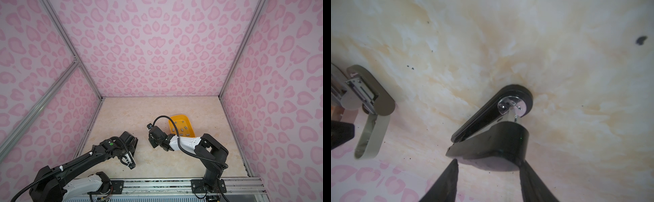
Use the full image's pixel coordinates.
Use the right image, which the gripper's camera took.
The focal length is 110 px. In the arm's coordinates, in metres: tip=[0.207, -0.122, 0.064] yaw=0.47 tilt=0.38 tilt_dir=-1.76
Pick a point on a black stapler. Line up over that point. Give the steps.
Black stapler: at (488, 145)
Where the gripper would land: (487, 166)
Offset right in the picture ≈ -0.001 m
Offset up in the picture ≈ 0.025 m
Picture right, in the arm's axes = (cos(yaw), sin(yaw)) = (cos(0.47), sin(0.47)) = (0.892, 0.453)
Picture up, in the arm's axes = (-sin(yaw), cos(yaw)) = (-0.453, 0.892)
Move = offset right · picture right + offset up · picture up = -0.001 · (0.892, 0.453) + 0.025 · (-0.453, 0.892) = (-0.012, 0.022) m
Goal = tip + move = (0.207, -0.122) + (-0.012, 0.022) = (0.195, -0.100) m
Length of the move = √((-0.012)² + 0.022²) = 0.025 m
Lined up to begin with (within 0.02 m)? 0.025 ≥ 0.02, so no
